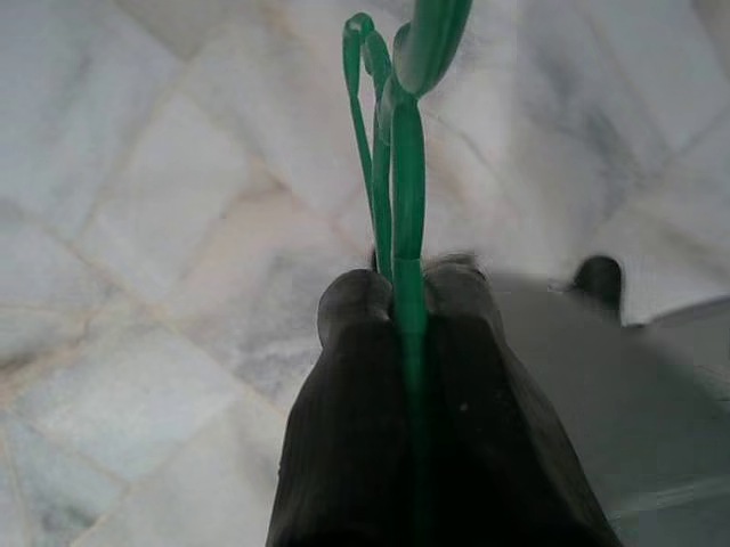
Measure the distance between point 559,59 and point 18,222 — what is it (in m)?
0.74

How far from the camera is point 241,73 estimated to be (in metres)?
0.57

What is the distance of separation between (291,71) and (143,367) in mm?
442

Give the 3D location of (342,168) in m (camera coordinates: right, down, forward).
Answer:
(-0.029, -0.138, 0.586)

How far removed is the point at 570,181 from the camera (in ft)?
1.94

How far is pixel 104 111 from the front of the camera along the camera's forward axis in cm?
58.4

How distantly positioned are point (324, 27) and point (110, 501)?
719 mm

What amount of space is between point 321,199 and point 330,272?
9.5 centimetres

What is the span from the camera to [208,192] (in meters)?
0.59

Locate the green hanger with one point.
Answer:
[394, 172]

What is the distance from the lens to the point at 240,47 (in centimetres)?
57.0

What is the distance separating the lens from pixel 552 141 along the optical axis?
1.922 ft

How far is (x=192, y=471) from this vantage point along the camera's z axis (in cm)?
64.6

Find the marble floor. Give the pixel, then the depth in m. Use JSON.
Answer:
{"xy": [136, 286], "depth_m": 0.614}

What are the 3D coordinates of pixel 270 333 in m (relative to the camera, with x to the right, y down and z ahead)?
(-0.127, 0.077, 0.617)

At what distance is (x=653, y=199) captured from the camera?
0.59m
